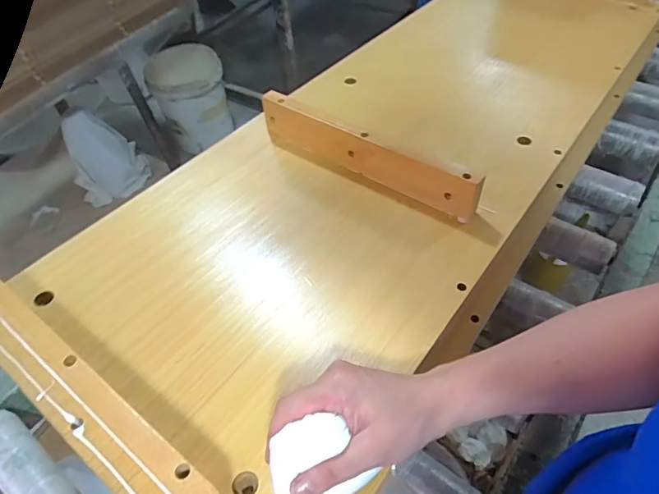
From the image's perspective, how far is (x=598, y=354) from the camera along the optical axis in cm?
32.1

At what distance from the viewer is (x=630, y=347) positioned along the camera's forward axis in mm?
314

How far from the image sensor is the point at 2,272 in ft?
5.526

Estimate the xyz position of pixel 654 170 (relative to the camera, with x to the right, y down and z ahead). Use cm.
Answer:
(59.7, -14.1, 84.2)

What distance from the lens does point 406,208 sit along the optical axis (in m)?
0.530

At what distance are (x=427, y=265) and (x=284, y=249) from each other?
15.4cm

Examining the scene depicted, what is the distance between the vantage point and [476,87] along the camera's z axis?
74.0 cm

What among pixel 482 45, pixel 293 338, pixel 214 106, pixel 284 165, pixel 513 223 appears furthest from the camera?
pixel 214 106

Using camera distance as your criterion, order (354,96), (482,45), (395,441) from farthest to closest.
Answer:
(482,45), (354,96), (395,441)

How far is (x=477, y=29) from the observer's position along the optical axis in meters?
0.854

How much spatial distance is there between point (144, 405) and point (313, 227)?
24.6 centimetres

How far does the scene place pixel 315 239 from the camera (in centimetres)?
50.7

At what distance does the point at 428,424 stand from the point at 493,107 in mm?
592

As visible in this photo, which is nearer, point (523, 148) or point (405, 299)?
point (405, 299)

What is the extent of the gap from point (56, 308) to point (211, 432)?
0.215 meters

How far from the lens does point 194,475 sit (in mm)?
298

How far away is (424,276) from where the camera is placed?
0.475m

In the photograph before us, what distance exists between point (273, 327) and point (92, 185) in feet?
4.654

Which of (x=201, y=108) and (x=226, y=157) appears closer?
(x=226, y=157)

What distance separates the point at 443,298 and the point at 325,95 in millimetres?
434

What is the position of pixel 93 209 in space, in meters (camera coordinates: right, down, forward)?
(-0.837, -0.133, 1.623)

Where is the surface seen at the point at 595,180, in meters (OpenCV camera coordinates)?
(0.468, -0.117, 0.807)
